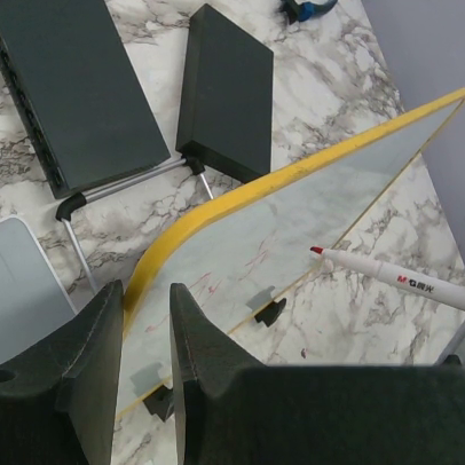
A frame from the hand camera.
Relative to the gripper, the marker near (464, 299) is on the right.
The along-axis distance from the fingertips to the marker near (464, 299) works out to 19 millimetres.
